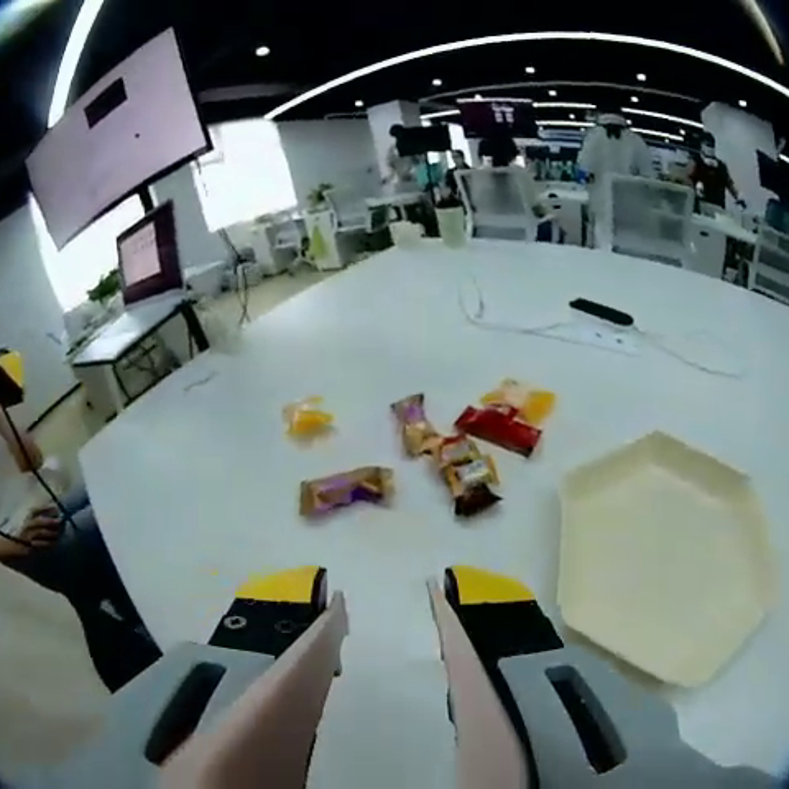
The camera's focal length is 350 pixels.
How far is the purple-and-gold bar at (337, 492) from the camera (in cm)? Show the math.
Actual span ≈ 8.0 cm
Edges: (300, 500), (392, 481)
Span in pixels = √((392 − 300)² + (500 − 481)²) = 94 px
Distance from the camera = focal length × actual span ÷ span in pixels = 350 × 8.0 ÷ 94 = 29.8 cm
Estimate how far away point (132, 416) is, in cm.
50.2
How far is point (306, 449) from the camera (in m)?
0.36
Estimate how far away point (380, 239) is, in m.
3.67
